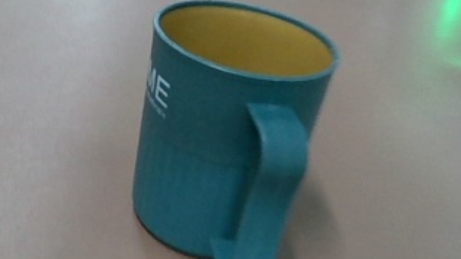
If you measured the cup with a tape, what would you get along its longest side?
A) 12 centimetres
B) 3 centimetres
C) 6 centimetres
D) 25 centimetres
A) 12 centimetres
